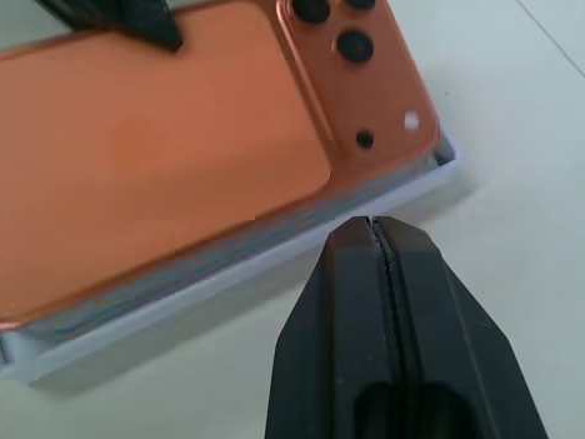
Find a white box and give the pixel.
x=236, y=270
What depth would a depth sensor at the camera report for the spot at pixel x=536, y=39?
Approx. 25.8 centimetres
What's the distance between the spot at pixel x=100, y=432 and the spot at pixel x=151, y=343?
Approx. 3.0 centimetres
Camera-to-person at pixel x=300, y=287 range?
No person in this image
